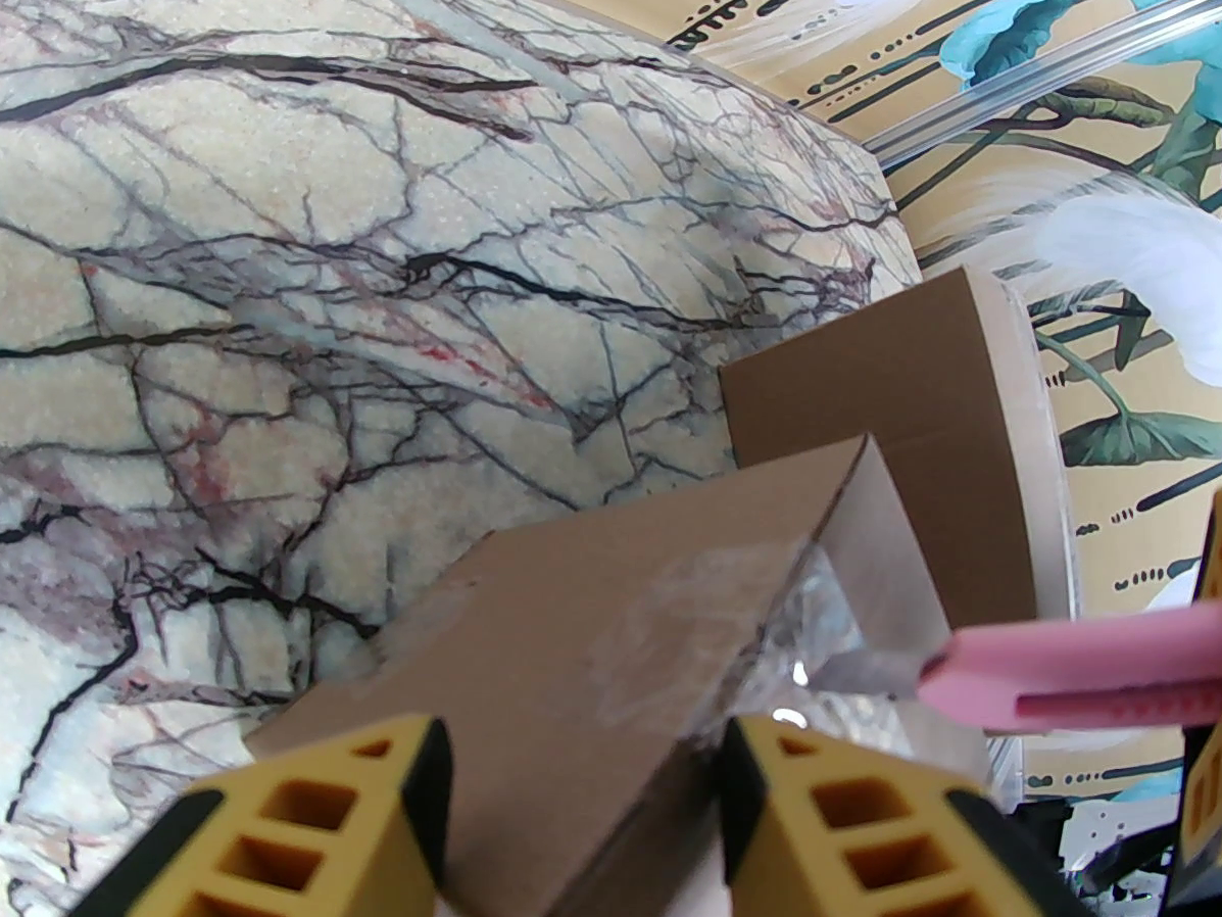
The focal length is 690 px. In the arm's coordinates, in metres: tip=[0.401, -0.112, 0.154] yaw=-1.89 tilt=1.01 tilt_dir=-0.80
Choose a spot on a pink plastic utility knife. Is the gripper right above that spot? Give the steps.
Pink plastic utility knife: pixel (1094, 672)
Spot straight below the gripper: (290, 676)
Offset right in the picture ≈ 0.035 m
Offset up in the picture ≈ -0.001 m
Picture right, in the arm's axes = (cos(yaw), sin(yaw)) = (cos(-1.89), sin(-1.89)) = (-0.314, -0.949)
Picture up, in the arm's axes = (-sin(yaw), cos(yaw)) = (0.949, -0.314)
Move = offset right * picture right + offset up * picture up = 0.035 * (-0.314, -0.949) + (-0.001) * (0.949, -0.314) = (-0.012, -0.033) m
Goal = tip + move = (0.401, -0.112) + (-0.012, -0.033) = (0.389, -0.145) m
Length of the move = sqrt((-0.012)^2 + (-0.033)^2) = 0.035 m
Lined up (within 0.02 m)? 0.035 >= 0.02, so no
